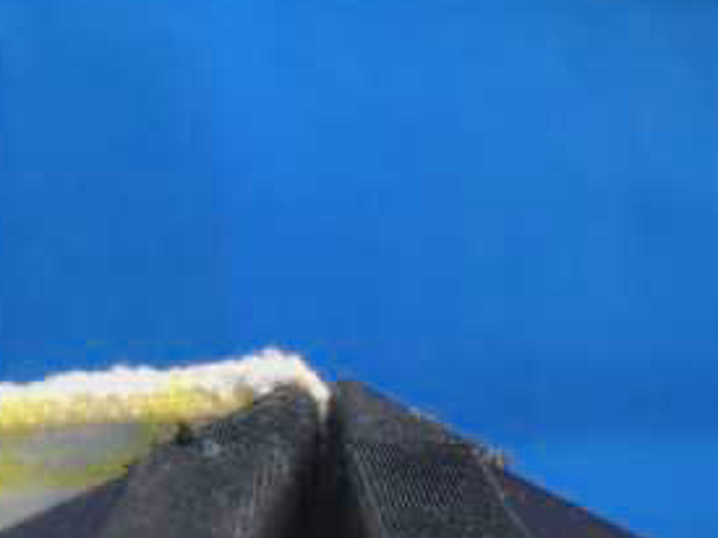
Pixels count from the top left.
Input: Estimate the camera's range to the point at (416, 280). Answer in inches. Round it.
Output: ~12 in
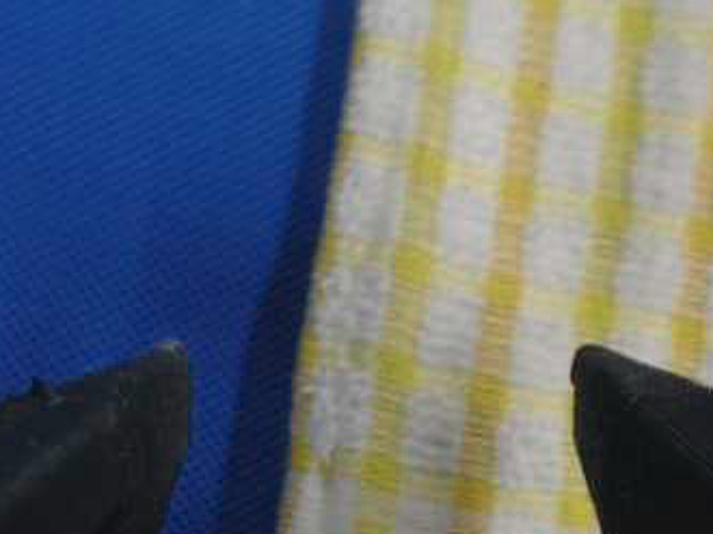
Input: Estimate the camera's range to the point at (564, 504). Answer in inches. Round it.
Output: ~7 in
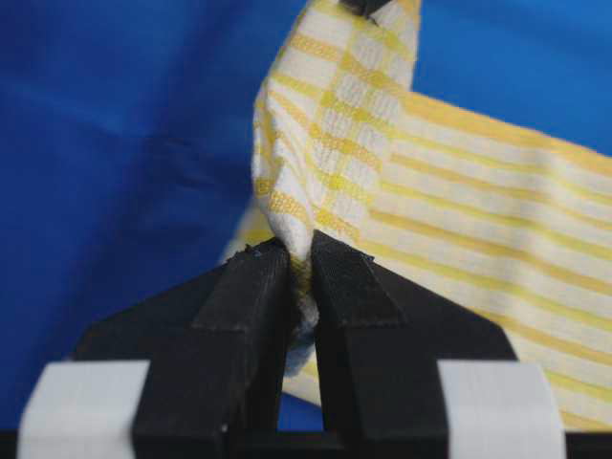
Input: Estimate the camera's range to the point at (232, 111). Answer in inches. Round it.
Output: ~10 in
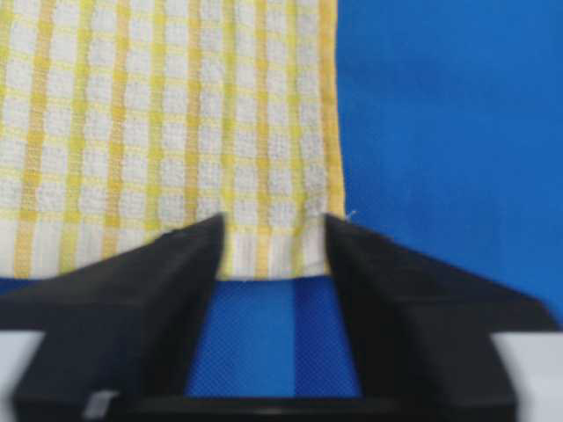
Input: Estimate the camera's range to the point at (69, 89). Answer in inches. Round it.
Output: ~7 in
